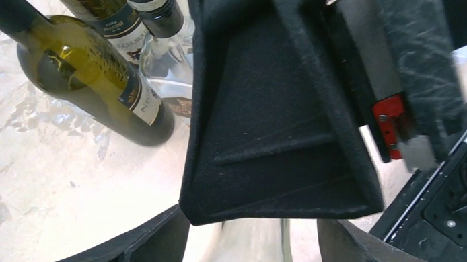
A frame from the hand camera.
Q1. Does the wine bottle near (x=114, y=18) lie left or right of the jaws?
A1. left

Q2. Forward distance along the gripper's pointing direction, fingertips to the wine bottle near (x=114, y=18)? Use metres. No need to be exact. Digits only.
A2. 0.24

